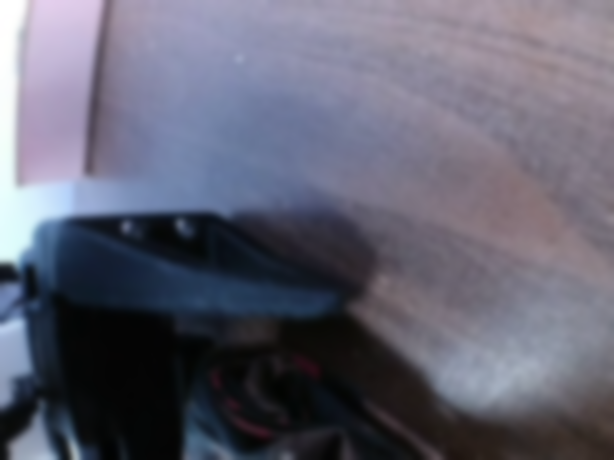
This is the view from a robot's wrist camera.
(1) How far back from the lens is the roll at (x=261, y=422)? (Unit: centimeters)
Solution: 9 cm
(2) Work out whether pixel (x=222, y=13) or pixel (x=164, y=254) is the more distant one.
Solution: Pixel (x=222, y=13)
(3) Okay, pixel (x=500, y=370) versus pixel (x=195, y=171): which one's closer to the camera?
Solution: Pixel (x=500, y=370)
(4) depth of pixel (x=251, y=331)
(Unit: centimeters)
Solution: 14 cm
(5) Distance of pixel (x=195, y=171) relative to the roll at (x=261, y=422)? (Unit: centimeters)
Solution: 12 cm
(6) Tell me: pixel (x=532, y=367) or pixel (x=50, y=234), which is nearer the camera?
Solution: Pixel (x=532, y=367)
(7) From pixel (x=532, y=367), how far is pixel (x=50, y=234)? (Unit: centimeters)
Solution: 12 cm
